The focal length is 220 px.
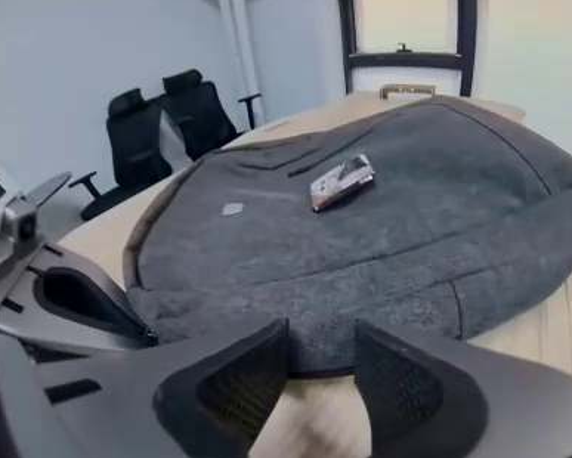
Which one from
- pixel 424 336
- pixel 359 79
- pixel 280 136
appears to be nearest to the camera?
pixel 424 336

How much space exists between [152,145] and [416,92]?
1.554m

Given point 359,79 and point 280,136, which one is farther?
point 359,79

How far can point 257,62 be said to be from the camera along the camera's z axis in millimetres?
1624

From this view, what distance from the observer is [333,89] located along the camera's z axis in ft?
4.633

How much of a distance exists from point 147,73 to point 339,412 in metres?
2.103

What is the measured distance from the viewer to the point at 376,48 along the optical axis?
1.203 metres

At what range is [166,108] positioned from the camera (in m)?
1.476

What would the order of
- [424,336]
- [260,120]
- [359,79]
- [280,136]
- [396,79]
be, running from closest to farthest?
[424,336] → [280,136] → [396,79] → [359,79] → [260,120]

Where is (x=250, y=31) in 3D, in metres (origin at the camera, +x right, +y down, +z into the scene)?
(-0.338, -1.522, 1.389)

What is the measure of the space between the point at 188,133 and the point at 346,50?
129.6 cm

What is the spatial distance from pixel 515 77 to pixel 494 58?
166mm

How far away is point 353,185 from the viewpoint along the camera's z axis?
0.197 m

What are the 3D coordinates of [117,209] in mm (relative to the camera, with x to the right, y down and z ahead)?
(-347, -35, 414)

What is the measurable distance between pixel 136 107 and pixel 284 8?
124.0 cm

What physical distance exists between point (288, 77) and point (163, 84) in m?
0.982

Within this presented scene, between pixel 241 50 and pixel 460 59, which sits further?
pixel 241 50

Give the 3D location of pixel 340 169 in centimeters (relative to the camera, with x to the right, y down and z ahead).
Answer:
(5.5, -6.2, 21.8)

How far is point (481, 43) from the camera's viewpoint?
714 mm

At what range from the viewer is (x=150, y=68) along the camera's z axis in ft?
4.478

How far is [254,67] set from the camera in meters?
1.568

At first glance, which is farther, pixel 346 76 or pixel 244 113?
pixel 244 113

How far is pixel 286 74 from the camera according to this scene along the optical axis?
59.97 inches
